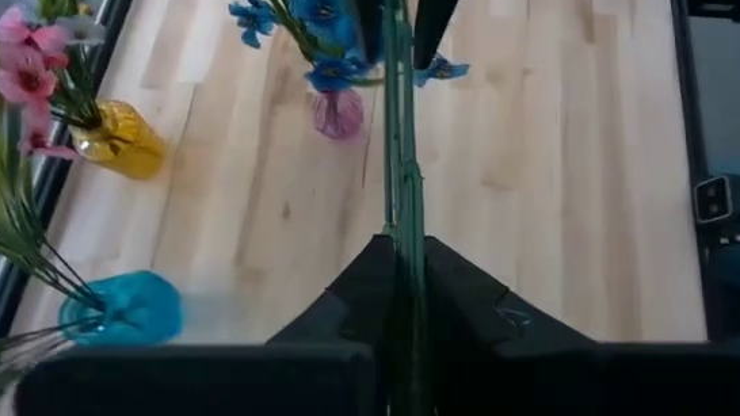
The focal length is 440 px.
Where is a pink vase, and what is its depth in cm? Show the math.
Pixel: (338, 106)
Opposite edges: (313, 116), (363, 113)
Span in the image = √((363 − 313)² + (116 − 113)²) = 50 px
Actual span ≈ 5.6 cm
Distance from the camera = focal length × actual span / span in the image = 440 × 5.6 / 50 = 49.3 cm
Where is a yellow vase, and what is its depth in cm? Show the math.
Pixel: (121, 145)
Opposite edges: (99, 164), (145, 120)
Span in the image = √((145 − 99)² + (164 − 120)²) = 64 px
Actual span ≈ 6.6 cm
Distance from the camera = focal length × actual span / span in the image = 440 × 6.6 / 64 = 45.4 cm
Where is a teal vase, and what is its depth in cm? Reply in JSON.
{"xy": [138, 320], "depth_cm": 39.0}
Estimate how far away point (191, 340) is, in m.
0.459
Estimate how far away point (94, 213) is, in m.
0.510
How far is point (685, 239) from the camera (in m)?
0.466
